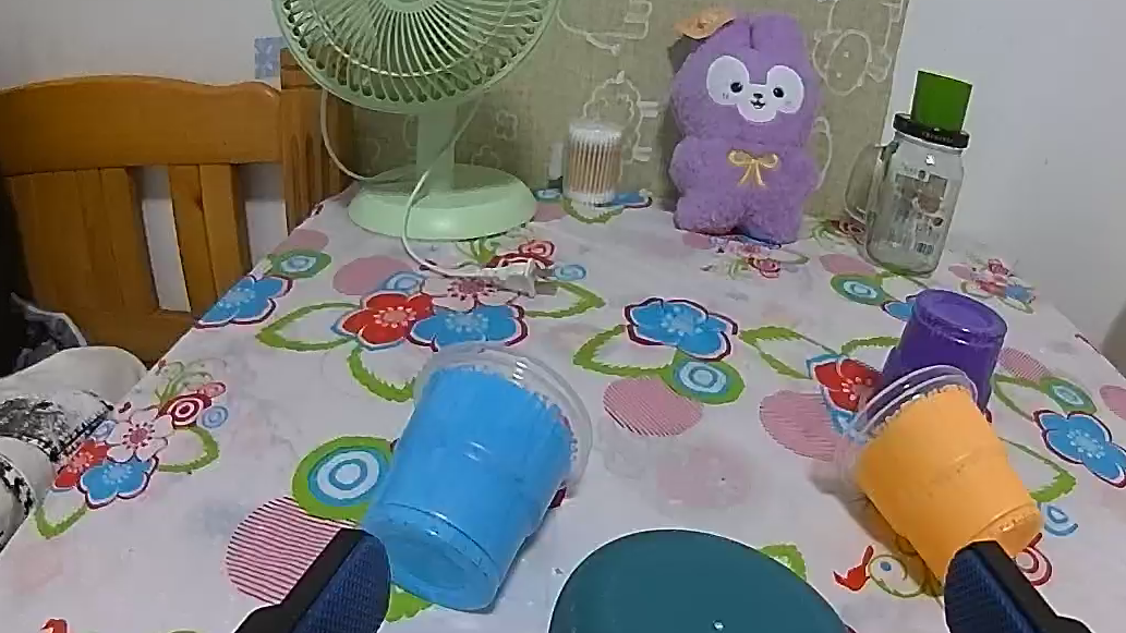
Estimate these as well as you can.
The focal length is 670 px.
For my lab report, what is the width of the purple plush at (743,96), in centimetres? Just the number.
12.2
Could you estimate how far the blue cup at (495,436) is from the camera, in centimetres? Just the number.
22.7
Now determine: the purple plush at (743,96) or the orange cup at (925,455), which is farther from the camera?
purple plush
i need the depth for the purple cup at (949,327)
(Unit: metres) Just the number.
0.313
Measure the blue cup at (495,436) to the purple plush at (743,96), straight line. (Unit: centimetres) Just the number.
44.0
